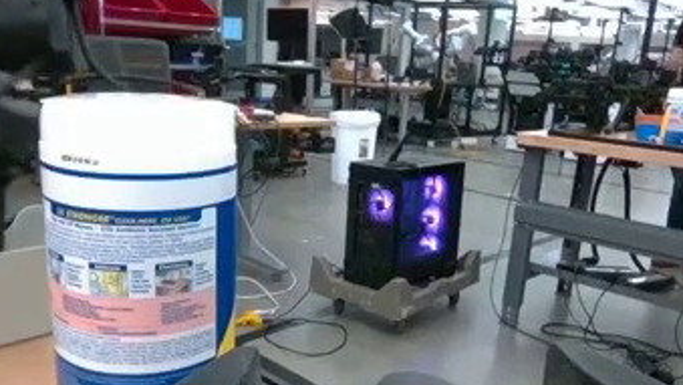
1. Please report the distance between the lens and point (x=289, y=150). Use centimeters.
500.6 centimeters.
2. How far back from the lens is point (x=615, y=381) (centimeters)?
8.5 centimeters.
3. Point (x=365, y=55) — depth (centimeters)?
519.6 centimeters.
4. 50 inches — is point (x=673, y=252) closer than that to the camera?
No.
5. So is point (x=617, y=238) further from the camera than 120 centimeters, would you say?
Yes.
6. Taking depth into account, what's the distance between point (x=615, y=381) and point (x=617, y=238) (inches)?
94.1 inches.
